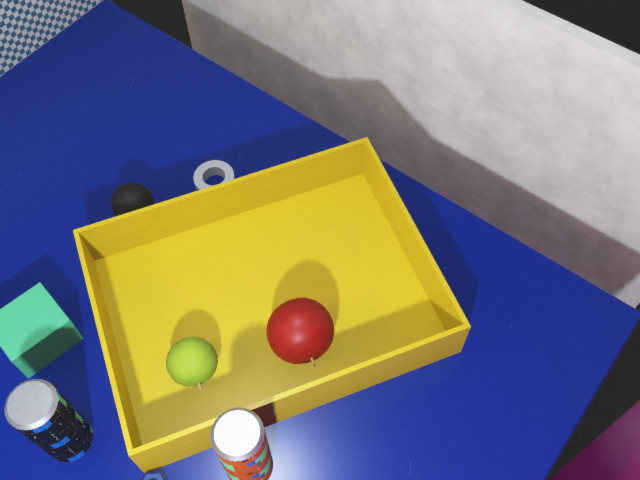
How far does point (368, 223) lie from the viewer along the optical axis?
97.3 centimetres

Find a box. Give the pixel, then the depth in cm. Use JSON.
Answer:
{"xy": [35, 330], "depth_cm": 83.8}

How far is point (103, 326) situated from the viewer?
32.70 inches

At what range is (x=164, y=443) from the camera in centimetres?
75.0

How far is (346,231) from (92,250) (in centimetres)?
33.6

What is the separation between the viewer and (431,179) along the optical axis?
1303 mm

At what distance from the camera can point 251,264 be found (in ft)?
3.090

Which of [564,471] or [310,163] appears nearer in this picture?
[310,163]

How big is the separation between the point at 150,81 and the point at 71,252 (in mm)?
319

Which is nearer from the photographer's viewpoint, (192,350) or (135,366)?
(192,350)

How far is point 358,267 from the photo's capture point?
938mm

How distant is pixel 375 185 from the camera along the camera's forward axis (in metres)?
0.976

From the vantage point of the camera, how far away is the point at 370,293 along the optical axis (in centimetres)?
91.8

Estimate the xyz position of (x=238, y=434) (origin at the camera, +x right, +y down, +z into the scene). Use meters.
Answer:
(-0.079, 0.190, 0.693)

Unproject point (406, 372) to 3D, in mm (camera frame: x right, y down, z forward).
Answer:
(105, 161, 863)

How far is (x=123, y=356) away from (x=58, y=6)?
0.614 meters

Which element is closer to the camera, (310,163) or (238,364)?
(238,364)

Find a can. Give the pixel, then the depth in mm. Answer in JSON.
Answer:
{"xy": [48, 420], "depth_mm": 708}

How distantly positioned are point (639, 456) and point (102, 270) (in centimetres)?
70.5
